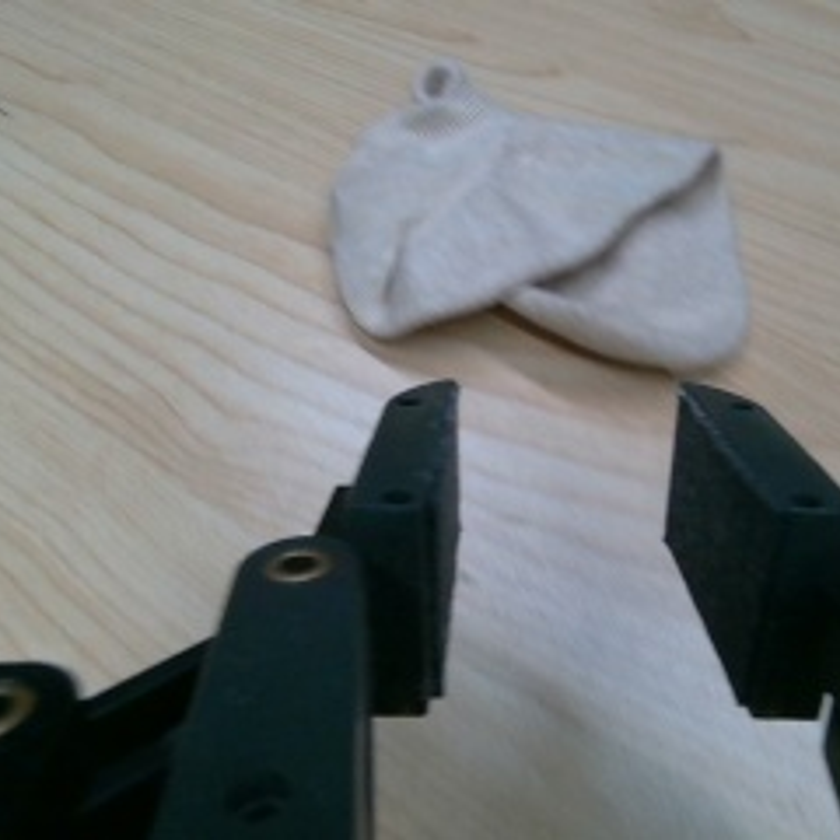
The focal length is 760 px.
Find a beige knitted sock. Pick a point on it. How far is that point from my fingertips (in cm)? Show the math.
Where the fingertips would meet: at (562, 463), depth ~ 11.2 cm
Beige knitted sock: at (547, 218), depth ~ 18.9 cm
Forward = object depth - fingertip depth = 18.9 - 11.2 = 7.7 cm
Right of the fingertips ~ 0.2 cm
Down from the fingertips ~ -5.6 cm
Straight-line distance = sqrt(forward**2 + right**2 + down**2) = sqrt(7.7**2 + 0.2**2 + (-5.6)**2) = 9.5 cm
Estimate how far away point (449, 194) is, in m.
0.196
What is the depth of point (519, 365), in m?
0.178
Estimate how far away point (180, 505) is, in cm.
15.1
